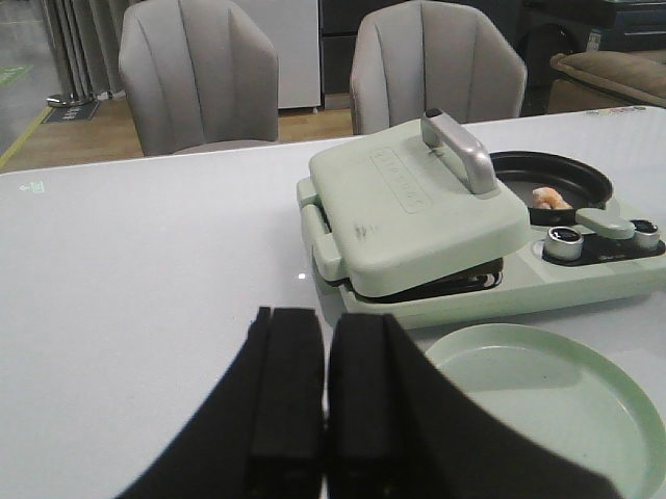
How much distance separates the camera from the surface at (x=455, y=376)?
Answer: 17.2 inches
How much distance separates the camera from the surface at (x=248, y=343)?
Answer: 3.7 inches
How much distance separates the camera from the surface at (x=370, y=342)?
Answer: 3.9 inches
How much distance separates the camera from the surface at (x=83, y=306)?
Answer: 21.2 inches
How much distance separates the camera from the surface at (x=171, y=125)?
Answer: 64.7 inches
How much distance separates the camera from the surface at (x=310, y=376)?
Answer: 3.4 inches
Camera-to-surface at (x=465, y=429) range?
Answer: 2.7 inches
